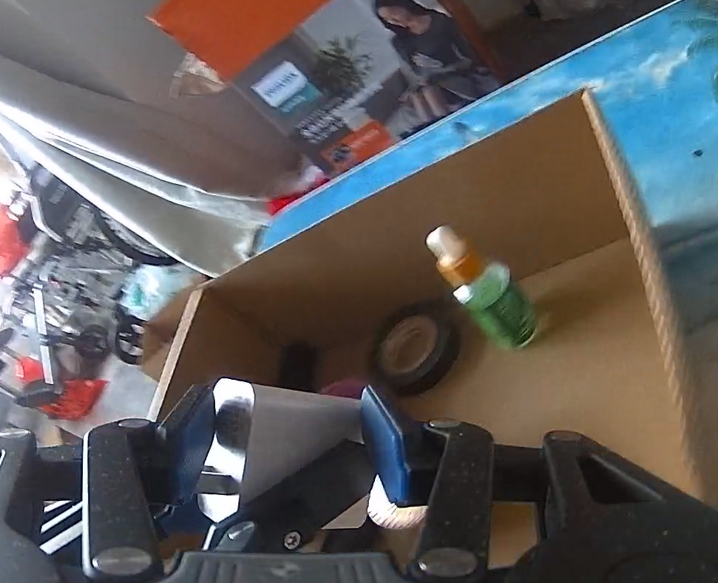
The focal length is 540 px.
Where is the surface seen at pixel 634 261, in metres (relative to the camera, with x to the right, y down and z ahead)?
(0.175, -0.017, 0.321)

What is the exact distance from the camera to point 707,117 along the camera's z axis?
0.338 meters

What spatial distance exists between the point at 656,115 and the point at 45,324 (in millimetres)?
1784

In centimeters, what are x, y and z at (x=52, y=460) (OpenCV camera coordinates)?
(-5.3, 3.1, 8.3)

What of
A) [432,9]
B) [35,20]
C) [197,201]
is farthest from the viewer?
[197,201]

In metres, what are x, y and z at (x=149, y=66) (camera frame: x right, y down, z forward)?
(-0.564, -0.624, 1.360)

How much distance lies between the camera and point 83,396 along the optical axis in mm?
1886

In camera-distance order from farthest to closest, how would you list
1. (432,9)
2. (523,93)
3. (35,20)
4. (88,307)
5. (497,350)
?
(88,307) > (35,20) > (432,9) > (523,93) > (497,350)

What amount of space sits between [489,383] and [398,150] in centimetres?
32.3

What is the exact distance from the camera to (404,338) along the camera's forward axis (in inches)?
15.74

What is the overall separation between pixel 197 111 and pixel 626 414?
1.409 m

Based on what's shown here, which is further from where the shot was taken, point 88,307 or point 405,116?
point 88,307

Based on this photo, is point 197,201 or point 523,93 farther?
point 197,201

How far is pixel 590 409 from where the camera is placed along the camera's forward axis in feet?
0.951

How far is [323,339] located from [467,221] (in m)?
0.172

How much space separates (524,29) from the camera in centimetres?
145.1

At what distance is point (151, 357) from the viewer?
5.217 ft

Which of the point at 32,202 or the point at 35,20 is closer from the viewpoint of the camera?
the point at 35,20

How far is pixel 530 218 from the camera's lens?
333mm

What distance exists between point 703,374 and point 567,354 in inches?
3.47

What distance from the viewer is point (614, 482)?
0.255 ft

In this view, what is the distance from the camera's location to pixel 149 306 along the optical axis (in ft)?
5.673

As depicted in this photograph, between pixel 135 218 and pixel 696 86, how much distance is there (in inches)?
56.29
